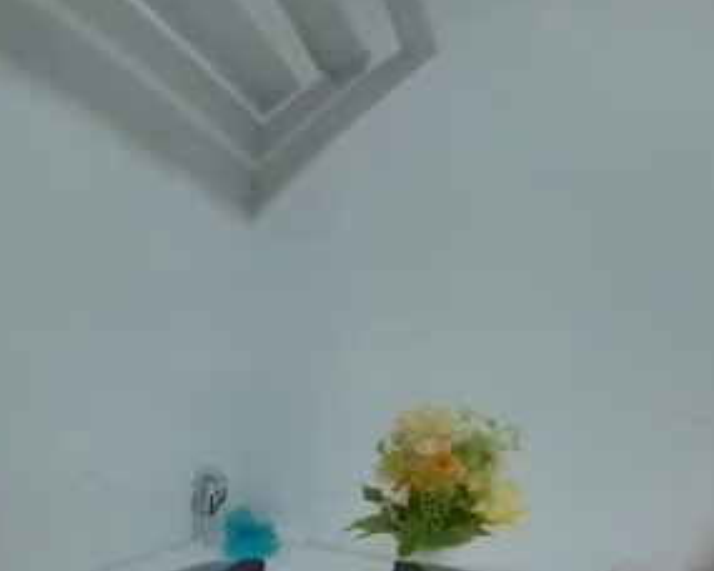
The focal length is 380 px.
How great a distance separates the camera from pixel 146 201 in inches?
27.28

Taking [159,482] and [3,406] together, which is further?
[159,482]

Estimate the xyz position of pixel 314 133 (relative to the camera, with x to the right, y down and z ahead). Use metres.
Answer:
(-0.108, -0.406, 1.015)

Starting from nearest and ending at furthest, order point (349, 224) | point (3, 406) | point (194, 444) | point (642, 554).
point (3, 406)
point (642, 554)
point (194, 444)
point (349, 224)

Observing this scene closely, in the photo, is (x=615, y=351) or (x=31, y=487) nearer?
(x=31, y=487)

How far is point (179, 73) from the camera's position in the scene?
0.806 metres

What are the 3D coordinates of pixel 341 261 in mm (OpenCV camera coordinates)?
(-33, -54, 866)

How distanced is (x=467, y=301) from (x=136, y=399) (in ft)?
2.147

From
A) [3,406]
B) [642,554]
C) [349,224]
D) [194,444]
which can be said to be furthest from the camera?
[349,224]

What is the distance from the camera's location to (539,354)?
0.660 meters

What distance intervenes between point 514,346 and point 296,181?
0.658 metres

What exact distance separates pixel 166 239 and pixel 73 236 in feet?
0.674

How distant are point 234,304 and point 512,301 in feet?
2.053

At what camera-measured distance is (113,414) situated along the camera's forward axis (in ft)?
1.799

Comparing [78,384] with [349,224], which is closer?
[78,384]

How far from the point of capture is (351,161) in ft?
3.092

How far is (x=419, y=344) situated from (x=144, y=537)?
0.659 meters

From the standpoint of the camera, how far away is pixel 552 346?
657 millimetres

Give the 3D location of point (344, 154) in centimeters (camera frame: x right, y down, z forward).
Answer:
(-2.9, -32.8, 95.8)

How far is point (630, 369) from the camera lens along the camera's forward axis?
1.952ft

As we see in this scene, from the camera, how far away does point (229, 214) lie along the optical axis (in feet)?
3.041

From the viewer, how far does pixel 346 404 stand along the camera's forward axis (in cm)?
75.9

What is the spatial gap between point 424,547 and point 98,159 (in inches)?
29.73
